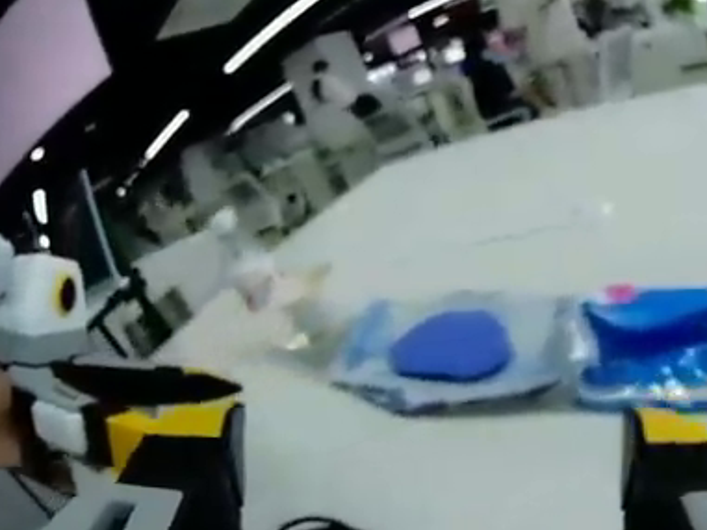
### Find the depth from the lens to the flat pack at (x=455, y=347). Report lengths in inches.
approx. 11.8in

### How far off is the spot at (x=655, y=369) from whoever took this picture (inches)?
approx. 7.0in

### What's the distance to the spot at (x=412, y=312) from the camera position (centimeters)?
approx. 37.1cm

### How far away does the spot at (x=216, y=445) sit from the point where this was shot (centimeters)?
approx. 8.3cm

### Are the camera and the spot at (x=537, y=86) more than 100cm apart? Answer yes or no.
yes

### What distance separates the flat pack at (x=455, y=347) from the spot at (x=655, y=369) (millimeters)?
approx. 155mm

